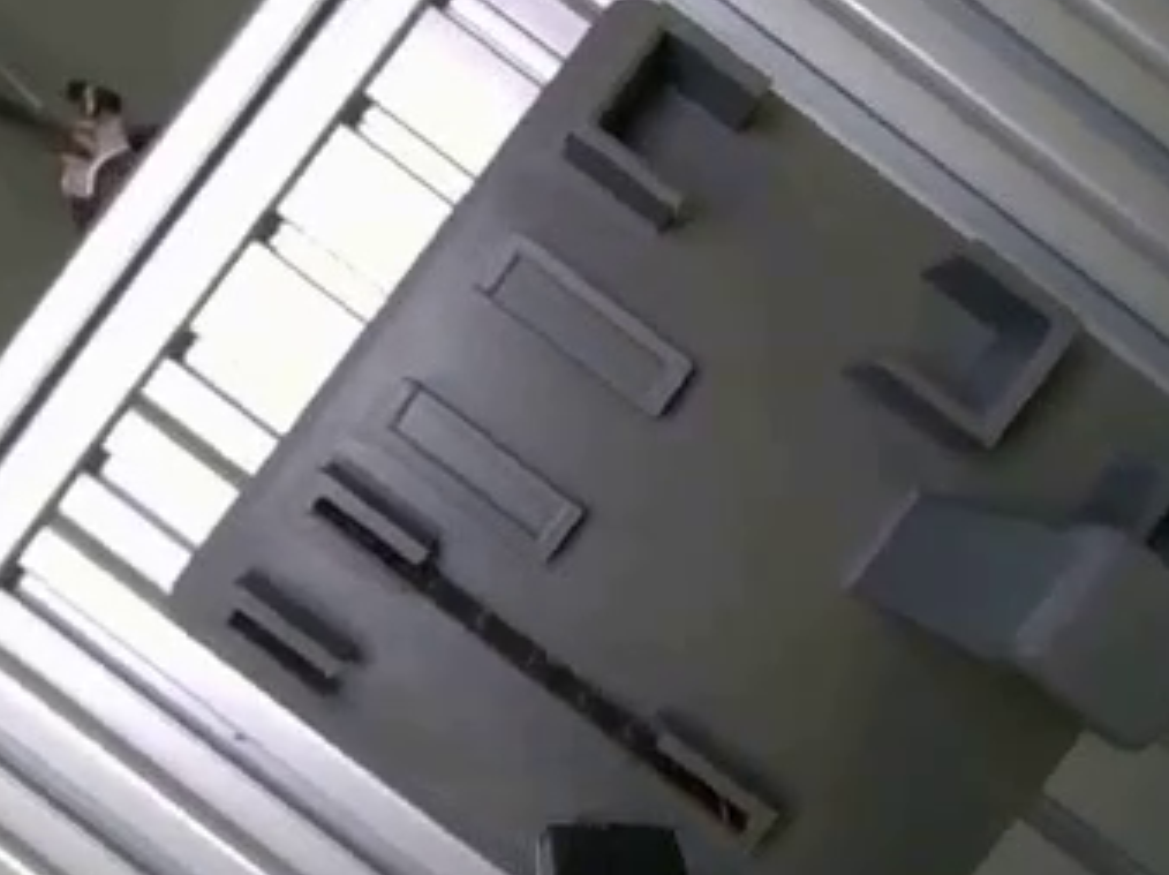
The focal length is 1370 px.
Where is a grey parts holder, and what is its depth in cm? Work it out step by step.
Pixel: (565, 527)
Edges: (395, 294), (1041, 781)
Apparent size = √((1041 − 395)² + (781 − 294)²) = 809 px
True size ≈ 21.6 cm
Depth = focal length × true size ÷ apparent size = 1370 × 21.6 ÷ 809 = 36.6 cm
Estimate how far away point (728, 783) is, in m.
0.342
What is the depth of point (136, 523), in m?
0.372
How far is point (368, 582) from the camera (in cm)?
36.1
